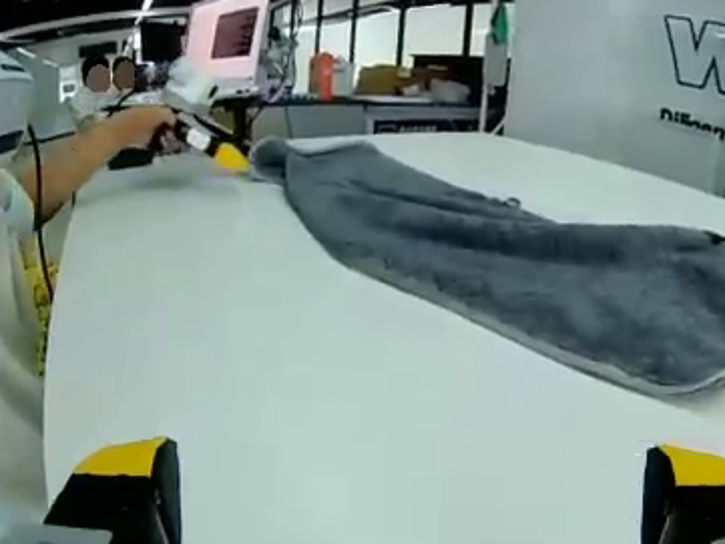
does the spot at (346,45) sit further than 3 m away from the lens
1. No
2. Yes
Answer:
2
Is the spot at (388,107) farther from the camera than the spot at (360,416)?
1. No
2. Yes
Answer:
2
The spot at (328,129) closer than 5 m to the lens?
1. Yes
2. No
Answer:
1
